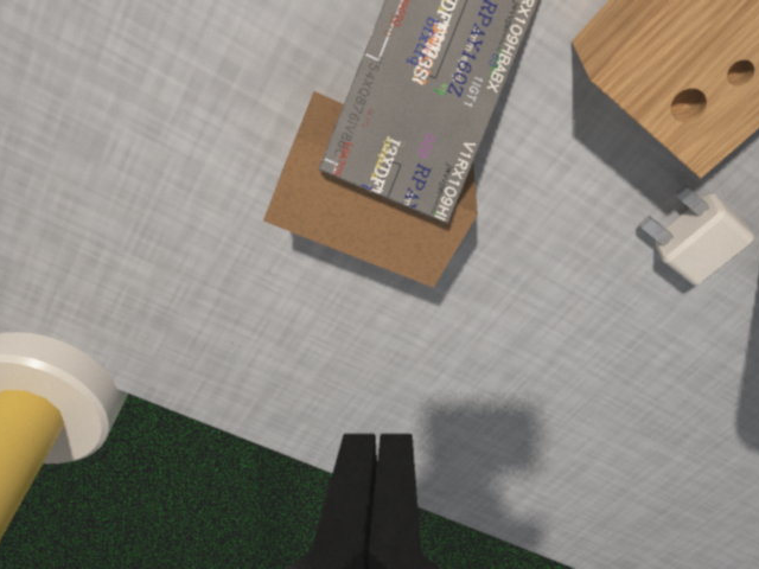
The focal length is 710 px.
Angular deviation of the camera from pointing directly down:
37 deg
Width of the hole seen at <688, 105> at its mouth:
14mm
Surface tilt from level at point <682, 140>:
0 deg
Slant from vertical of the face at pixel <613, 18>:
0 deg
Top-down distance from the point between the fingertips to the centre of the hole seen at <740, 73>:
123mm
